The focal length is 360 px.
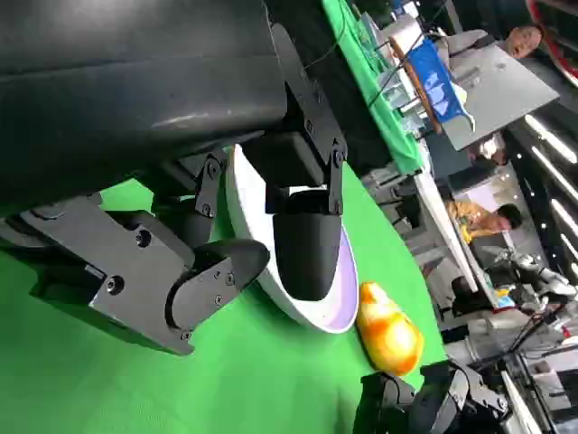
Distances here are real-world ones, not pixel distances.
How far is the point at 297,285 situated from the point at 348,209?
40.8 centimetres

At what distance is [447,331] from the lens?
292.5cm

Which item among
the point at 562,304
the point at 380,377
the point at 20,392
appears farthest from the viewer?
the point at 562,304

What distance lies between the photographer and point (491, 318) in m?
2.443

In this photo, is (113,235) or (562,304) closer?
(113,235)

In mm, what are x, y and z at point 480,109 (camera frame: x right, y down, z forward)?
(716, -417, 1353)

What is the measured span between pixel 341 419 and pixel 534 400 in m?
2.712

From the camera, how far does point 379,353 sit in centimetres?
36.4

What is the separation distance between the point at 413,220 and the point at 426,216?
2044mm

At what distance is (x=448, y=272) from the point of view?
12.476 ft

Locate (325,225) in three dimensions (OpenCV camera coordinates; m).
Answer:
(0.012, 0.003, 0.140)

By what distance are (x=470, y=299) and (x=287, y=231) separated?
3.259 meters

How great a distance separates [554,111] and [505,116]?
16.651 feet

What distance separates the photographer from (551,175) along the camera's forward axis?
5079mm

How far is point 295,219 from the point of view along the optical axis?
0.140m

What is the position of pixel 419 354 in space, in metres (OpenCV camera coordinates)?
(0.133, 0.145, 0.375)

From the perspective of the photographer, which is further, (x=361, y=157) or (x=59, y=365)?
(x=361, y=157)

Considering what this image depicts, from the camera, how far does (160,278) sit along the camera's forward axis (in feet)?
0.296

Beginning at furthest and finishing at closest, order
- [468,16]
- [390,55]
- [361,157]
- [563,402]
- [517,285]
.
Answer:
1. [468,16]
2. [517,285]
3. [563,402]
4. [390,55]
5. [361,157]

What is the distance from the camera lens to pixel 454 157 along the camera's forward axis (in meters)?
1.780

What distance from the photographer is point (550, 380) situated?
249.4cm

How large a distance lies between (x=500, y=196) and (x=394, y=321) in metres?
5.481

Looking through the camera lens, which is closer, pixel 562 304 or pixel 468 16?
pixel 562 304
